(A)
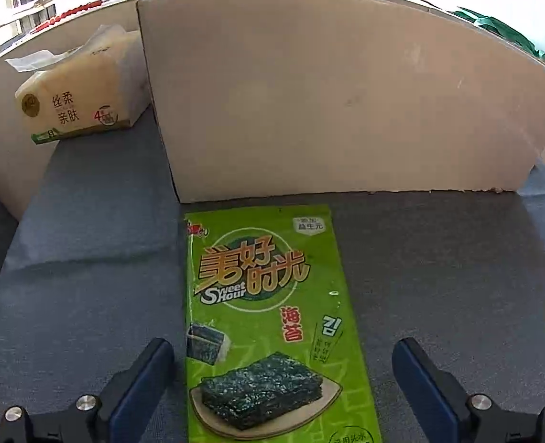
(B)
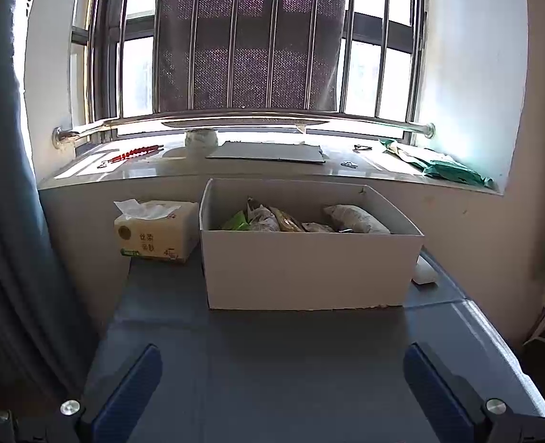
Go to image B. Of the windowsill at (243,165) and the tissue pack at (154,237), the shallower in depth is the tissue pack.
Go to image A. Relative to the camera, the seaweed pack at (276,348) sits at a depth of 10 centimeters.
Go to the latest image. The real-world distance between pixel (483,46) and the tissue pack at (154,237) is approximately 103 centimeters.
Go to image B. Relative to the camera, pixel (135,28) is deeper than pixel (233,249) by 46 centimeters.
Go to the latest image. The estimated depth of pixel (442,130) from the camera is 90 centimeters.
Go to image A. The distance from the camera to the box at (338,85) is 13 centimeters.
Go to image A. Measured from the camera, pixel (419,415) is 8 centimeters away.
